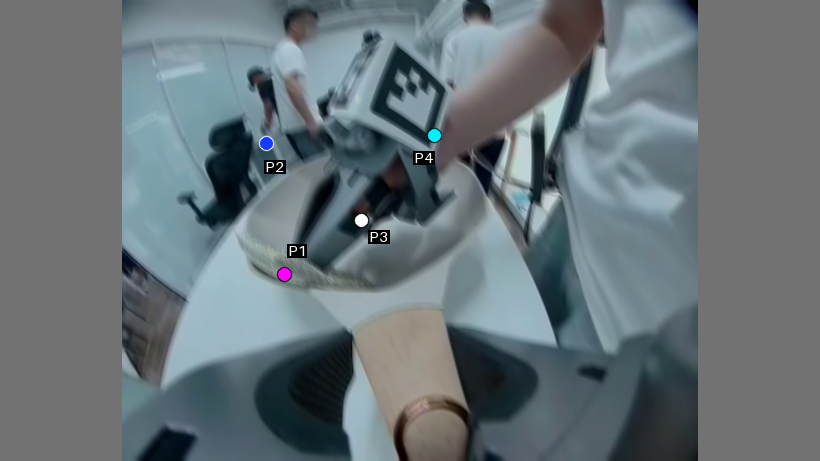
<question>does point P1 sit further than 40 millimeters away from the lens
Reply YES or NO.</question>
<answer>YES.</answer>
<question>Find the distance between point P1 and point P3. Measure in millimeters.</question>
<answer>About 74 millimeters.</answer>
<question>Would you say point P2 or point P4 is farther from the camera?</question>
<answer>Point P2.</answer>
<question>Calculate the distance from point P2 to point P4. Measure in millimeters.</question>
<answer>About 3163 millimeters.</answer>
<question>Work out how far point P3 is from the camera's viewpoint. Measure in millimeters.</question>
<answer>About 125 millimeters.</answer>
